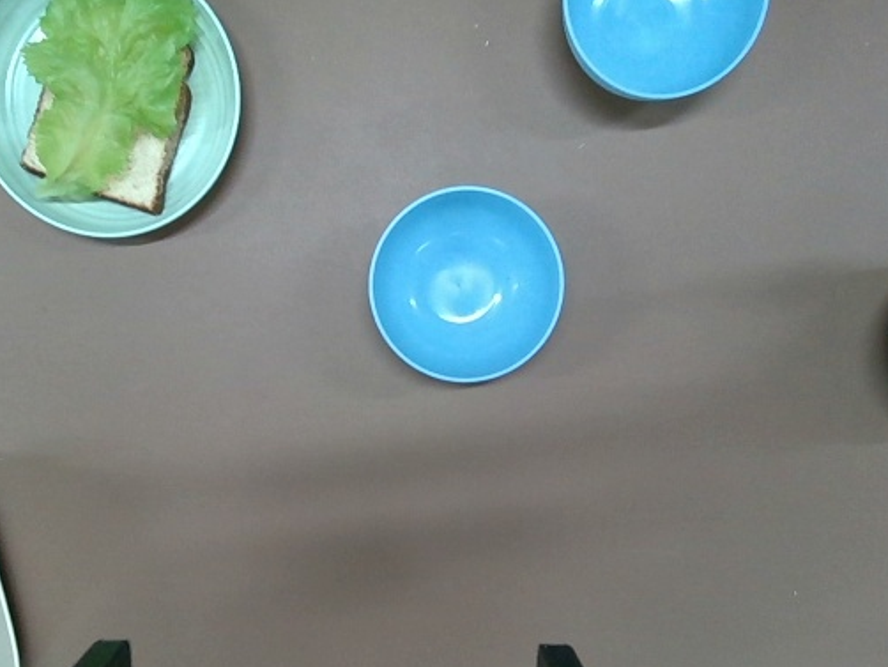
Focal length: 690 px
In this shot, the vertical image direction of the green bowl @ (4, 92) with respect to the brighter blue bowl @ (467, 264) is up.
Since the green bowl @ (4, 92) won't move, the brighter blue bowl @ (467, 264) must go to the left in the image to meet it.
